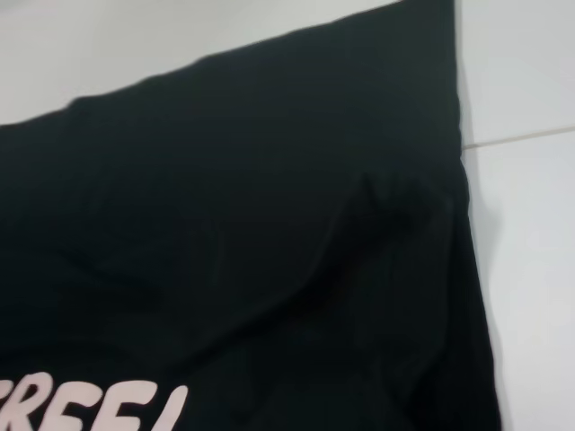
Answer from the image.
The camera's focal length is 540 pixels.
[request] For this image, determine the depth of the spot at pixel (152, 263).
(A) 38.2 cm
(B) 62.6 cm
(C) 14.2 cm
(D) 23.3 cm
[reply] (A) 38.2 cm
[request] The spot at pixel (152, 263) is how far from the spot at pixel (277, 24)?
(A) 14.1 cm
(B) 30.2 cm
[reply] (B) 30.2 cm
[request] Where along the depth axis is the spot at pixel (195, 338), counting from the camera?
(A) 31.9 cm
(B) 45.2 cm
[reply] (A) 31.9 cm
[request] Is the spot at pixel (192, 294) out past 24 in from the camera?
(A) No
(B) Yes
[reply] (A) No
